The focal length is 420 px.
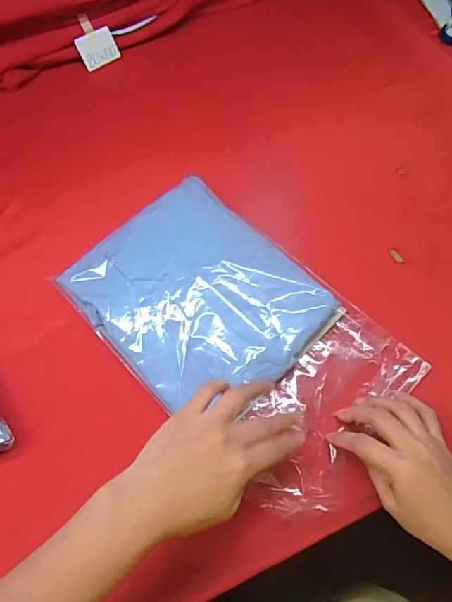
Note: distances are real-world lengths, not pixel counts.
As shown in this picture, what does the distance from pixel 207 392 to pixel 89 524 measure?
0.124 meters

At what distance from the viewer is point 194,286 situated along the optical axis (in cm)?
43.8

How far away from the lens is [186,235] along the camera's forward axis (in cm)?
46.2

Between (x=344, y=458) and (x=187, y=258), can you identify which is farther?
(x=187, y=258)

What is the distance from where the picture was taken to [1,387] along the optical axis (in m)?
0.418

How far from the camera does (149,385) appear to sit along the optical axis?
0.423m

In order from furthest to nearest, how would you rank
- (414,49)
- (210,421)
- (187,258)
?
(414,49) → (187,258) → (210,421)

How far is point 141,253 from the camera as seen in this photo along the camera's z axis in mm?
457

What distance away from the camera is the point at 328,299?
0.441 metres

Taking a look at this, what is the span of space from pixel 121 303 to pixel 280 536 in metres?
0.271

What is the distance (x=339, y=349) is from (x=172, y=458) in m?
0.216

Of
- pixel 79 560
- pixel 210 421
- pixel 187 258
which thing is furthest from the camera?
pixel 187 258

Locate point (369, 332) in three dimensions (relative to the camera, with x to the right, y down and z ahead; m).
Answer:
(0.152, 0.033, 0.443)

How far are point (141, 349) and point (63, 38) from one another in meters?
0.473

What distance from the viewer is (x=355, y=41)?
63.8 centimetres

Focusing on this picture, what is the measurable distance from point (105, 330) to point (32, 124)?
1.111 feet

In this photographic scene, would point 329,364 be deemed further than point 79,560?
Yes

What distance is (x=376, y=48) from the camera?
0.625 m

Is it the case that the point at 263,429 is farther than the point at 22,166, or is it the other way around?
the point at 22,166

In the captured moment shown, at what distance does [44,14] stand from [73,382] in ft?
1.636

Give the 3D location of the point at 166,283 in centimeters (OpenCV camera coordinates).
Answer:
(-6.2, -1.8, 44.1)

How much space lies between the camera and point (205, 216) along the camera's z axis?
0.473 meters

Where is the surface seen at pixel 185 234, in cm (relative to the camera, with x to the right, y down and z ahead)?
(-4.5, -7.3, 46.3)
